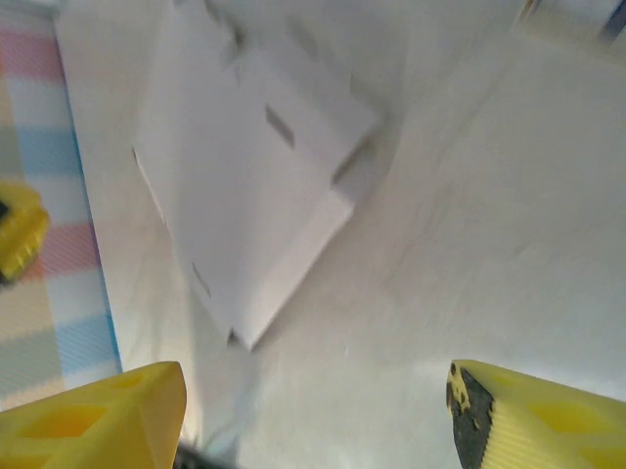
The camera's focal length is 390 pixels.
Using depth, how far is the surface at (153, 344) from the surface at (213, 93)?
Best guess: 38.4 cm.
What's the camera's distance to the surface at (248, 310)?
Looks like 40.0 cm.
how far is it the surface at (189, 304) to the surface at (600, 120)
Looks like 44.2 cm.
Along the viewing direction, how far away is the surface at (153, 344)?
Roughly 57.5 cm from the viewpoint.
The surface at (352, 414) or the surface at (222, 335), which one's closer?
Should be the surface at (352, 414).
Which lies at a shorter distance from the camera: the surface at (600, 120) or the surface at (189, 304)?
The surface at (600, 120) is nearer the lens.
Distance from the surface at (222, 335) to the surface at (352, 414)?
I get 18.5 cm.
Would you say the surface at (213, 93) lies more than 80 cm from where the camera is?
No.
